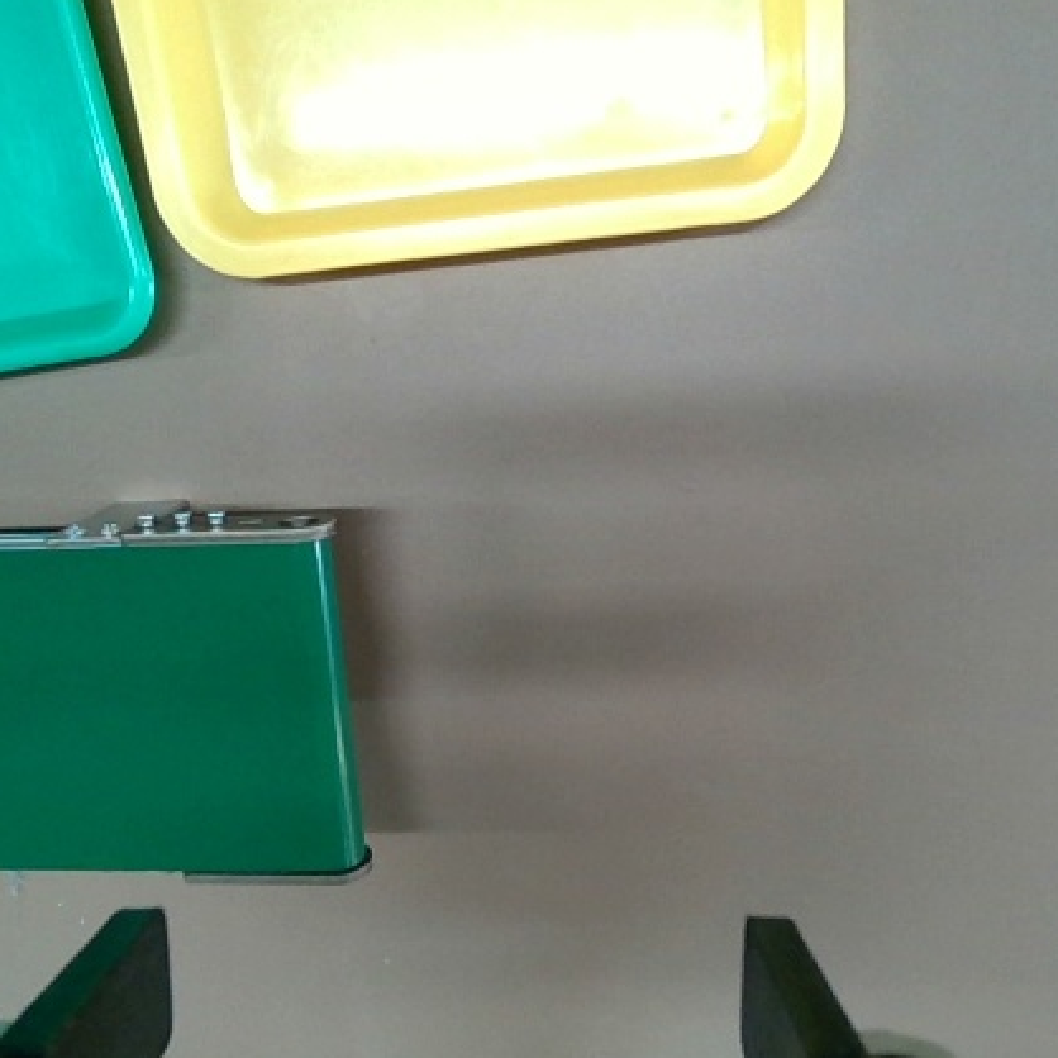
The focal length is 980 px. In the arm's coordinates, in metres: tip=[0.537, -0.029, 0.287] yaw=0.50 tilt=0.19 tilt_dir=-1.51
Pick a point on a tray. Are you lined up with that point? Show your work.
Tray: at (340, 117)
Where the gripper would land: (551, 531)
Error right in the picture ≈ -0.084 m
Error up in the picture ≈ 0.174 m
Picture right, in the arm's axes = (cos(yaw), sin(yaw)) = (cos(0.50), sin(0.50)) = (0.878, 0.479)
Picture up, in the arm's axes = (-sin(yaw), cos(yaw)) = (-0.479, 0.878)
Move = error right * picture right + error up * picture up = -0.084 * (0.878, 0.479) + 0.174 * (-0.479, 0.878) = (-0.157, 0.113) m
Target = tip + move = (0.537, -0.029) + (-0.157, 0.113) = (0.380, 0.084) m
Length of the move = sqrt((-0.157)^2 + 0.113^2) = 0.193 m
Lined up (within 0.02 m)? 0.193 >= 0.02, so no
